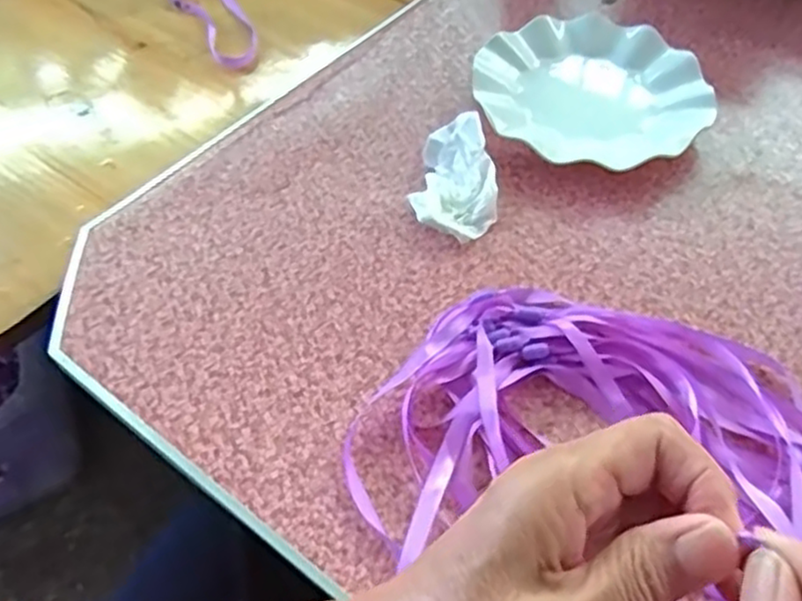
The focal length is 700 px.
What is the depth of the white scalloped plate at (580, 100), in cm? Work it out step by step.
Opposite edges: (472, 94), (715, 94)
Actual size ≈ 20.0 cm
Size in pixels = 715 - 472 = 243 px
Distance = focal length * actual size / size in pixels = 700 * 20.0 / 243 = 57.6 cm
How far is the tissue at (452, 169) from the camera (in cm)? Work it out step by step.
Opposite edges: (462, 112), (462, 242)
Actual size ≈ 9.2 cm
Size in pixels = 242 - 112 = 130 px
Distance = focal length * actual size / size in pixels = 700 * 9.2 / 130 = 49.5 cm
